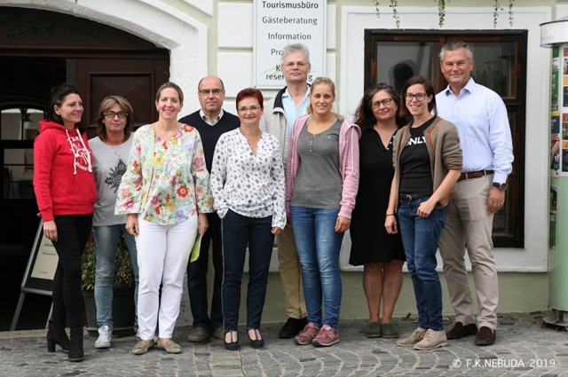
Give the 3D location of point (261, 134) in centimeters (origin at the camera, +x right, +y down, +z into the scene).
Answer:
(-16, -39, 573)

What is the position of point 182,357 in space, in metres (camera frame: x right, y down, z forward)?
(-0.71, 1.19, 5.56)

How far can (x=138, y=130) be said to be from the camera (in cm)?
563

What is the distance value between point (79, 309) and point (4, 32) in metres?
2.64

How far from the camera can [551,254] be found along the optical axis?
20.7 feet

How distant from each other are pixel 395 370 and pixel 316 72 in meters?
2.72

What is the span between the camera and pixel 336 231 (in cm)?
570

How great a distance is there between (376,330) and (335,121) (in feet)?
5.35

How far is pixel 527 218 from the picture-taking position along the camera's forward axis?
22.6 feet

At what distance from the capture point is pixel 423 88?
18.1 feet

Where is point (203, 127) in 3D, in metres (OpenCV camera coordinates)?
(-0.61, -0.46, 5.99)

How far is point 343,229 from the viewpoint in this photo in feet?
18.7

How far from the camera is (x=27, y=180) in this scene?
14430mm

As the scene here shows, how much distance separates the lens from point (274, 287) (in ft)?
22.4

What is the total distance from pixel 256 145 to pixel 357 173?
2.47 ft

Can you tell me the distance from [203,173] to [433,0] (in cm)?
263

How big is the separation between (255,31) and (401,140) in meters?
1.81

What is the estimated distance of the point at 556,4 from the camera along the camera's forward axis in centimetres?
682
